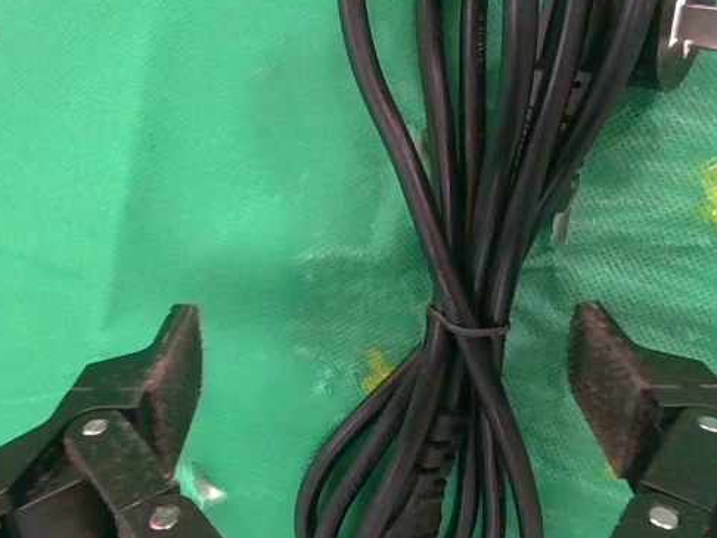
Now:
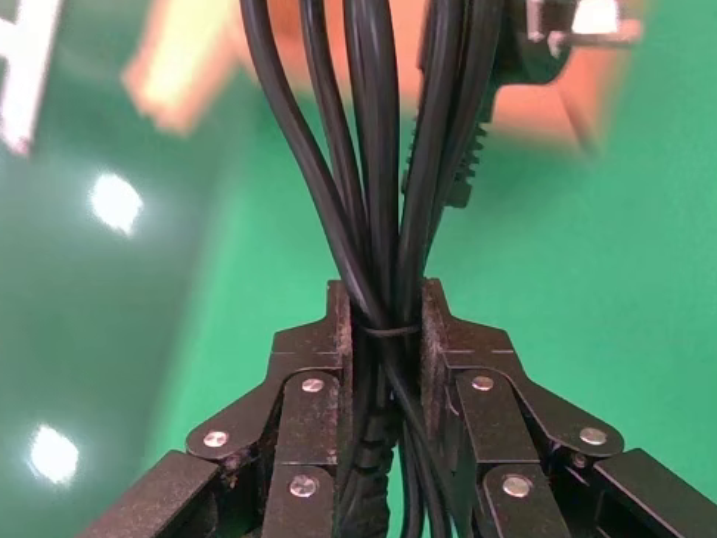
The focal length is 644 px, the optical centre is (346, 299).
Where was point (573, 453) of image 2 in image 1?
on the gripper
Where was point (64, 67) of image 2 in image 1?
out of view
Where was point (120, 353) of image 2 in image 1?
out of view
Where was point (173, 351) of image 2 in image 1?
out of view
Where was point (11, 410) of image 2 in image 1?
out of view
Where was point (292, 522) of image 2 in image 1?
on the gripper
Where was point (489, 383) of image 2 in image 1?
on the gripper
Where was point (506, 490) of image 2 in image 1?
on the gripper
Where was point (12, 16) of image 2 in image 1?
out of view
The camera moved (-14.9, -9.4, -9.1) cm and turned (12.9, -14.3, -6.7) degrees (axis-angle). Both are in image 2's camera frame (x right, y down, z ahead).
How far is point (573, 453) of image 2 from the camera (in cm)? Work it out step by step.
Same point in image 1: it moves with the camera, so can't triangulate
Depth by eye: about 10.5 cm
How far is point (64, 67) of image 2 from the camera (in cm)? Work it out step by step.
Same point in image 1: out of view, so can't triangulate
Depth by eye: about 46.4 cm
